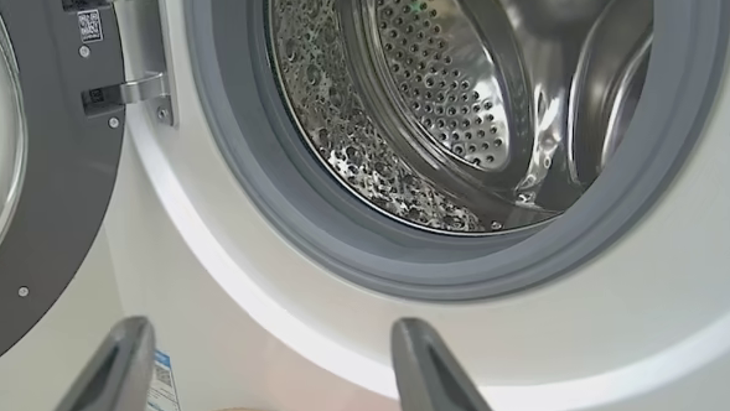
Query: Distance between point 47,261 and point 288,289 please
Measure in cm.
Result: 19
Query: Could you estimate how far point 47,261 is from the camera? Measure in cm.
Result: 43
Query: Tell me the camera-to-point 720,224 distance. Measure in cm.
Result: 33
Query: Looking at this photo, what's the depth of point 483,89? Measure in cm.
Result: 76
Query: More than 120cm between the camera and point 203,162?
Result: No.
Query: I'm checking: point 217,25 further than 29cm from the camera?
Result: Yes.
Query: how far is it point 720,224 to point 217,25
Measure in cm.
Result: 33
